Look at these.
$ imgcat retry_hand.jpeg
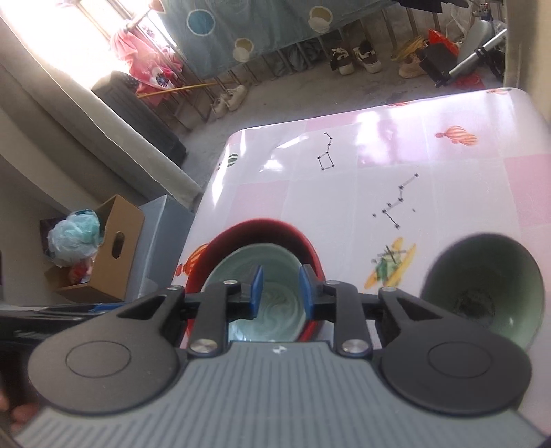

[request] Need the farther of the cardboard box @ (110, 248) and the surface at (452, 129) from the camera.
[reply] the cardboard box @ (110, 248)
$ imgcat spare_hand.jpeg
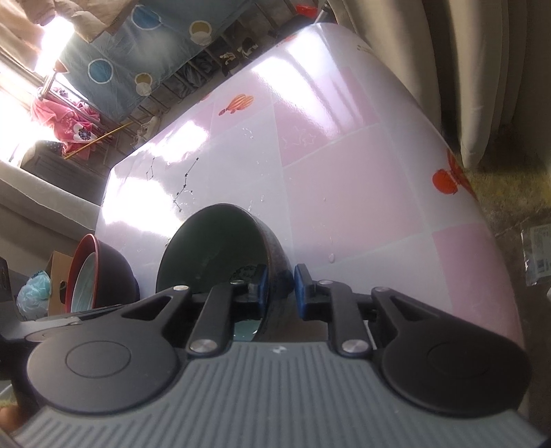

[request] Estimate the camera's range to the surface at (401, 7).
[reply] approx. 22.8 cm
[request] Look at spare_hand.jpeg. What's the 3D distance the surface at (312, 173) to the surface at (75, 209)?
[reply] approx. 134.0 cm
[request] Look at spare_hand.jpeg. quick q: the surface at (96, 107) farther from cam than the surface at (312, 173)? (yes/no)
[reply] yes
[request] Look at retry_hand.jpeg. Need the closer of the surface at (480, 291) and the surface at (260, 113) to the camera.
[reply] the surface at (480, 291)
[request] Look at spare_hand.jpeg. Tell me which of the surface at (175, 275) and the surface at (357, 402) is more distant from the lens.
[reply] the surface at (175, 275)
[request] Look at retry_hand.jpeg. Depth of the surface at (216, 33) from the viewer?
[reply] approx. 144.9 cm
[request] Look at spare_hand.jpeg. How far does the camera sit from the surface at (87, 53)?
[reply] approx. 117.4 cm
